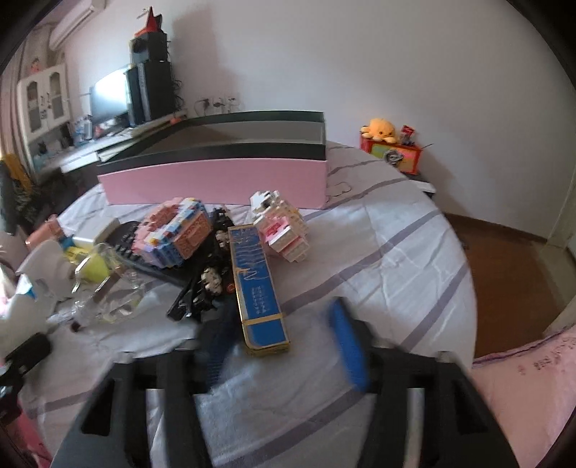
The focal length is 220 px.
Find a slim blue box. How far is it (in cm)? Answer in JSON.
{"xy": [261, 315], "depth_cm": 9.3}
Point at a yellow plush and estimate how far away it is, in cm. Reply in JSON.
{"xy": [381, 130], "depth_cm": 92.4}
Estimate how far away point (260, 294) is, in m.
0.100
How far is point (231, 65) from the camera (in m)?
0.930
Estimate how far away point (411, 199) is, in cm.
20.7
